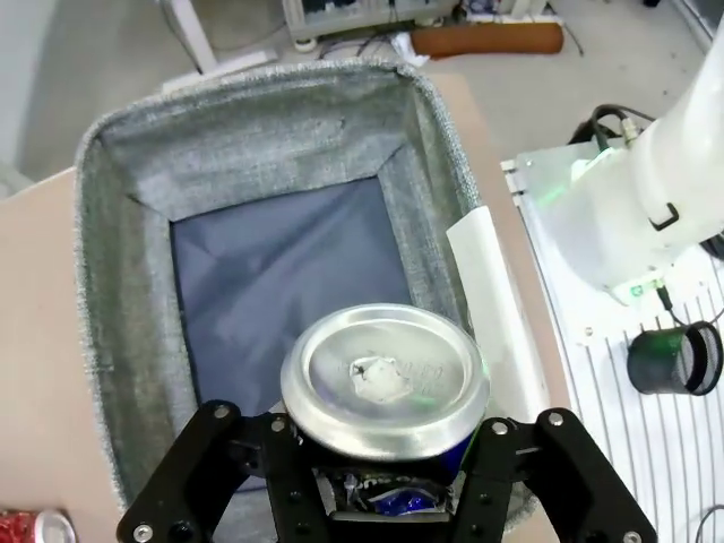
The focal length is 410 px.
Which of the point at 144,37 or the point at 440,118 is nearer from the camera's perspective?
the point at 440,118

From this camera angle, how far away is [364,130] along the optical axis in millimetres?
287

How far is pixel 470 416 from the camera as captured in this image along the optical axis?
91 millimetres

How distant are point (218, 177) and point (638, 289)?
0.444 m

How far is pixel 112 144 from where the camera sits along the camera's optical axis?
21.5 centimetres

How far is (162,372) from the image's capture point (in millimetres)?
248

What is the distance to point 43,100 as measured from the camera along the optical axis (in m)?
1.338

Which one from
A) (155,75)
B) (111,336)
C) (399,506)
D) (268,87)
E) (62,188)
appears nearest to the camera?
(399,506)

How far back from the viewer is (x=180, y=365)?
0.261 m

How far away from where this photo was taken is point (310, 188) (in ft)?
0.996

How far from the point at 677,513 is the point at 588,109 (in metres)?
1.401

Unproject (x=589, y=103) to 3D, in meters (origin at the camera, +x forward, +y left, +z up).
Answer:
(1.304, -0.870, 0.664)

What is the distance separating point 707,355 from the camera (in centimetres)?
33.1

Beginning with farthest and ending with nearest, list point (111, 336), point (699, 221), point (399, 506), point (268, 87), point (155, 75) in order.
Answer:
point (155, 75) > point (699, 221) > point (268, 87) > point (111, 336) > point (399, 506)

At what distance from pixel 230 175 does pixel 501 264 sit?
0.196 m

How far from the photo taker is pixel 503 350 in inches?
8.17

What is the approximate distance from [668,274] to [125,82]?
70.76 inches

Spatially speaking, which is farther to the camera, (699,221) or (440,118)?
(699,221)

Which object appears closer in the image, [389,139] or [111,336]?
[111,336]

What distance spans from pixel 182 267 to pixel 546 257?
379 millimetres

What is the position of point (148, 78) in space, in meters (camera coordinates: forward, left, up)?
(1.319, 0.831, 0.774)

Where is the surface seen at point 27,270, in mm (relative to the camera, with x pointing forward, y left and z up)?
(296, 315, 6)

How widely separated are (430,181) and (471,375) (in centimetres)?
19.5
